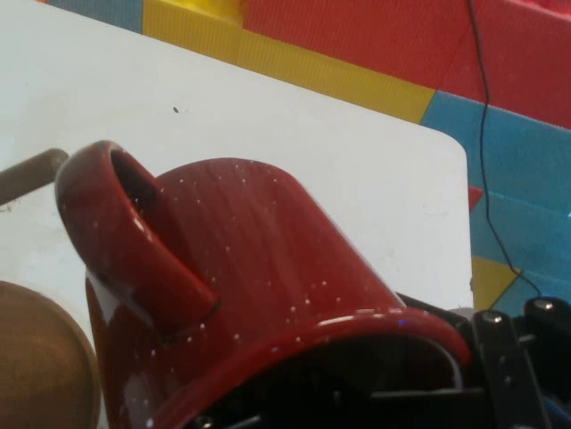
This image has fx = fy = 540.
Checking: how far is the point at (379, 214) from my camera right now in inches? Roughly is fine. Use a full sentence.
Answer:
The distance between the camera and the point at (379, 214) comes out to 17 inches.
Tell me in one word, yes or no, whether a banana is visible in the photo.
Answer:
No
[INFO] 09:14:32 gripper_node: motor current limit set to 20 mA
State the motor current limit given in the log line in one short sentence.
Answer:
The motor current limit is 20 mA.
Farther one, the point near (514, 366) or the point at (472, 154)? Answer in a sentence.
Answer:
Of the point near (514, 366) and the point at (472, 154), the more distant from the viewpoint is the point at (472, 154).
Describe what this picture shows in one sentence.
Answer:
A red mug with light speckles is tilted over a white table next to black gripper parts, with a brown rounded object at the left and red, yellow and blue surfaces in the background.
